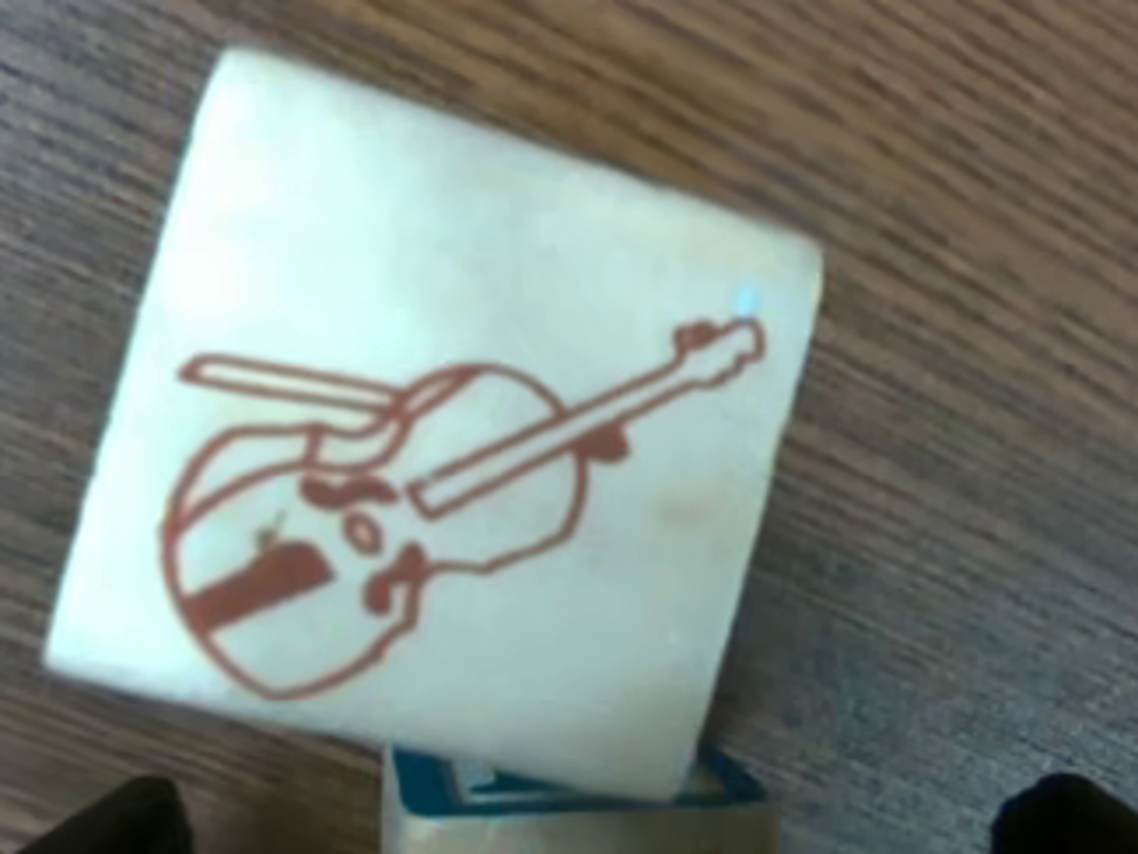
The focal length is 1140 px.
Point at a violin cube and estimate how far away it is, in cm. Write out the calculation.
Pixel: (428, 488)
Edges: (129, 354), (755, 533)
Span in pixels = √((755 - 129)² + (533 - 354)²) = 651 px
Physical span ≈ 3.0 cm
Depth = focal length × physical span / span in pixels = 1140 × 3.0 / 651 = 5.3 cm
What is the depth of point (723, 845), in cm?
8.4
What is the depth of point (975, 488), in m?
0.13
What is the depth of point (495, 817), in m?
0.08
